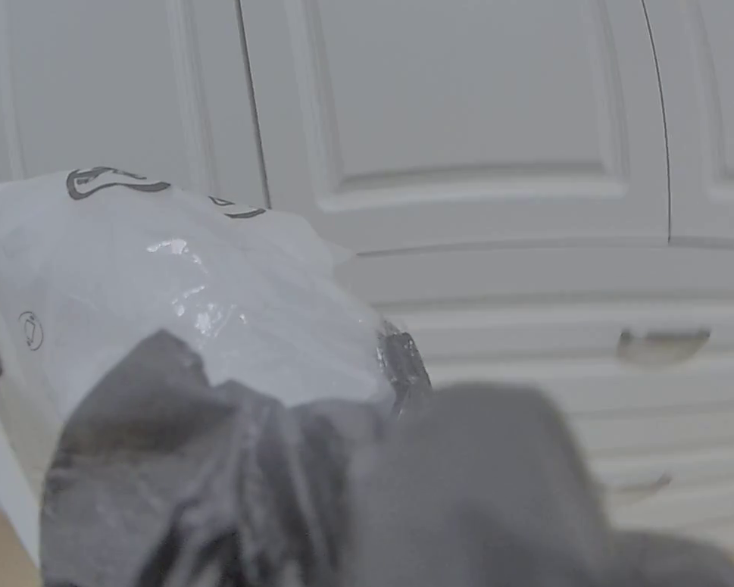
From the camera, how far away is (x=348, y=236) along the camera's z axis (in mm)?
389

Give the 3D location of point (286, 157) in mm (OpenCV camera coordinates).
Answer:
(-74, -135, 380)

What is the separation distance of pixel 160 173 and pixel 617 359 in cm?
52.0

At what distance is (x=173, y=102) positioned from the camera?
375mm

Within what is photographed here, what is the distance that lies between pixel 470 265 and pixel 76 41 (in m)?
0.519

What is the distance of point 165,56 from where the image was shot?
365 millimetres

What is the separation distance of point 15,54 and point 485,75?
57.4 centimetres

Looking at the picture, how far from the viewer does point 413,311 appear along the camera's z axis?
397mm

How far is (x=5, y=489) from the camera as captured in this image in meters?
0.186

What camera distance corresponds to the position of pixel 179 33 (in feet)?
1.179

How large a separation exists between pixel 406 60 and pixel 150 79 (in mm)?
265

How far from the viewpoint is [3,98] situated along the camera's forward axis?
379 millimetres

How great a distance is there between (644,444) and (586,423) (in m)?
0.088

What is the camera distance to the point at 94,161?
39.1cm

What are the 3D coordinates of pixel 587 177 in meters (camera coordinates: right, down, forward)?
(0.210, -0.114, 0.362)

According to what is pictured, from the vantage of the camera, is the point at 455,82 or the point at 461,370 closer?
the point at 455,82

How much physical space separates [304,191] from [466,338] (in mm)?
214

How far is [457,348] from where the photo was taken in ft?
1.312

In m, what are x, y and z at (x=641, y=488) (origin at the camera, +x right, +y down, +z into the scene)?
(0.351, 0.216, 0.407)
